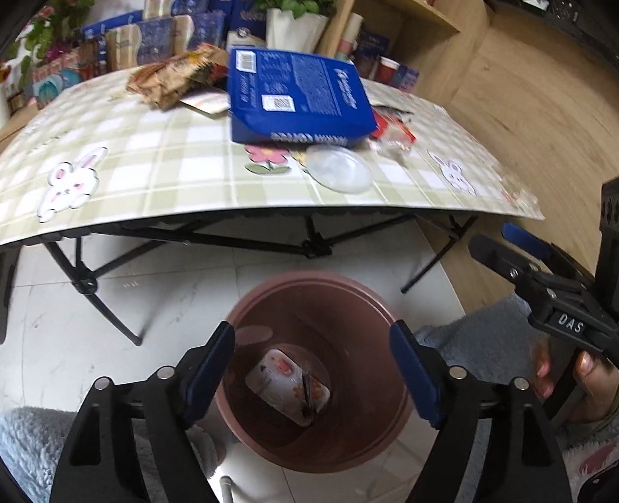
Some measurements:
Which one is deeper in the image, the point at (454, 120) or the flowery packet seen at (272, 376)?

The point at (454, 120), it's more distant.

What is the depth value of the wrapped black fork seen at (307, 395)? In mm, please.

Approximately 452 mm.

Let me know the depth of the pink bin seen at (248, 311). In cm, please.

About 28.4 cm.

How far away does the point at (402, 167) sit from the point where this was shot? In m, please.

Depth: 0.267 m.

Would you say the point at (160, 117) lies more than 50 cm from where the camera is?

no

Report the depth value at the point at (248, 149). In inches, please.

8.2 in, roughly.

